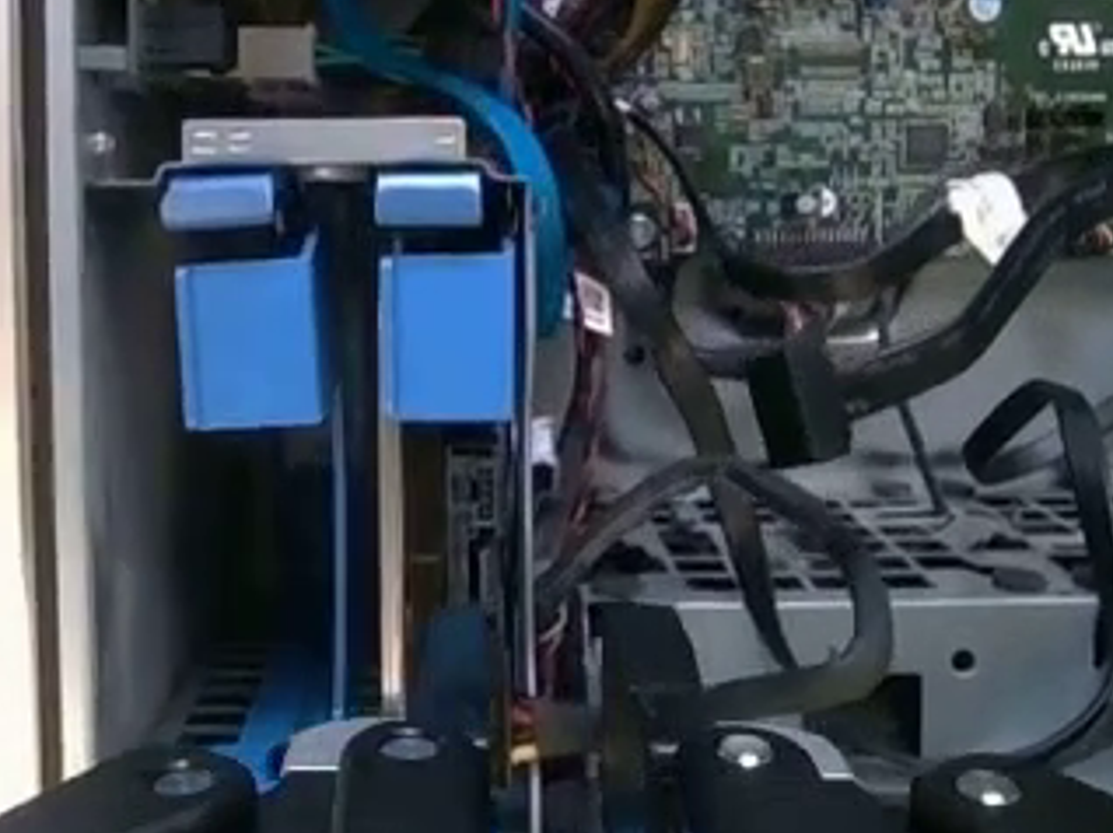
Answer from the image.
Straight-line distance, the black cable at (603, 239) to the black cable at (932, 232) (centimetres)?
13.6 cm
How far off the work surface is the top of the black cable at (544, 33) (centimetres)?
9.5 cm
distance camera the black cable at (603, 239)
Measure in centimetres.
25.1 cm
